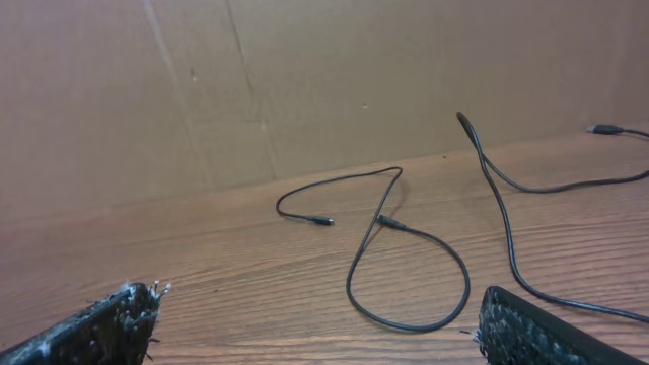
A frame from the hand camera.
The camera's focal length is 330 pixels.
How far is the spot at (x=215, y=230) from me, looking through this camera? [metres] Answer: Maybe 0.526 metres.
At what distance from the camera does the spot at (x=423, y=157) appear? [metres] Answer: 0.605 metres, roughly.
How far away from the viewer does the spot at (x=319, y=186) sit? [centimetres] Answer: 59.2 centimetres from the camera.
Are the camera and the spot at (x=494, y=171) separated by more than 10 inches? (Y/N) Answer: Y
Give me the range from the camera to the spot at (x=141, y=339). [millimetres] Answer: The camera is 85 millimetres from the spot at (x=141, y=339).
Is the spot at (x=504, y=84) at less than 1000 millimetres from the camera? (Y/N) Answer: Y
